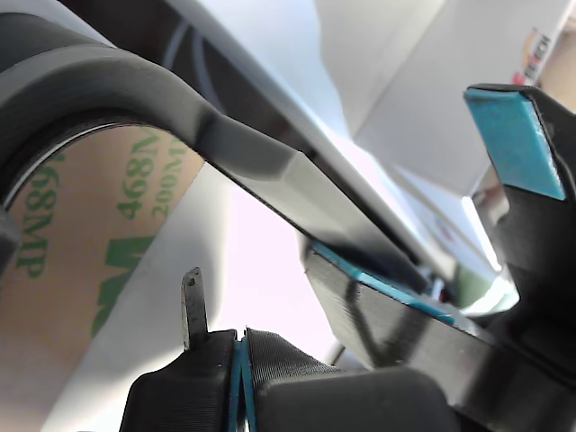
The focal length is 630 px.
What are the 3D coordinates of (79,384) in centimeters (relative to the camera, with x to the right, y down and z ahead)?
(-4.4, 3.1, 11.5)

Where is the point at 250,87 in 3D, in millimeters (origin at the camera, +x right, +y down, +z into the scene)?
(-21, -64, 273)

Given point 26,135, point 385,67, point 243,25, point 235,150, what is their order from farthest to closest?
point 385,67
point 243,25
point 235,150
point 26,135

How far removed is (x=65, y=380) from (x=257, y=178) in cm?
5.5

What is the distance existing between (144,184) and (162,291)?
1.05 inches

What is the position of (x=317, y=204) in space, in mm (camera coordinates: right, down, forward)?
(4, -5, 122)

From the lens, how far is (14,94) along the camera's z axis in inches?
3.35

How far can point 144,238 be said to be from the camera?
0.364 ft

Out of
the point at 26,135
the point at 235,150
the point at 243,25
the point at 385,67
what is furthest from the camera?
the point at 385,67

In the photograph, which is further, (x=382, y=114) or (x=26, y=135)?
(x=382, y=114)

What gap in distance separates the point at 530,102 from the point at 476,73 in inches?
7.54

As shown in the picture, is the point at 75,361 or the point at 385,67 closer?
the point at 75,361

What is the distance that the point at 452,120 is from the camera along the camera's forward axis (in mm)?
314

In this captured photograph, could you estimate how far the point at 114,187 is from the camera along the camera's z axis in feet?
0.328

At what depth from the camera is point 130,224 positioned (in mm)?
106

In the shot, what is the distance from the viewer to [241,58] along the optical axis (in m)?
0.257

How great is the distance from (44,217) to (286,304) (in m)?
0.081

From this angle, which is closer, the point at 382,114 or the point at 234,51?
the point at 234,51

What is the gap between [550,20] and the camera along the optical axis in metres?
0.309

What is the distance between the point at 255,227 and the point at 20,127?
6.1 cm

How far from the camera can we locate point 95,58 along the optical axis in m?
0.094

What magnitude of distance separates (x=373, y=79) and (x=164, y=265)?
23.3 centimetres

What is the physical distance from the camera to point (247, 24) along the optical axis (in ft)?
0.805
